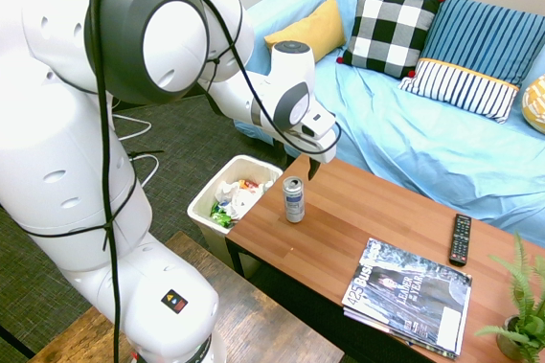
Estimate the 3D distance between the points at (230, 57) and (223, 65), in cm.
1.4
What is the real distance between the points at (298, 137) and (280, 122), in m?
0.174
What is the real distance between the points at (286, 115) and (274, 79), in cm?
6.8
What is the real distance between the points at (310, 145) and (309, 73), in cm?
17.0
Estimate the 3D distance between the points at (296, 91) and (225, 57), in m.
0.236
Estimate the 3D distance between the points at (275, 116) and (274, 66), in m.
0.096
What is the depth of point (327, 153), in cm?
81.4
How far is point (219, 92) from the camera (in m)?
0.682
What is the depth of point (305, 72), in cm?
71.0
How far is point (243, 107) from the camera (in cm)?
68.7
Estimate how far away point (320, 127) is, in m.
0.778
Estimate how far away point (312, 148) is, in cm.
83.8
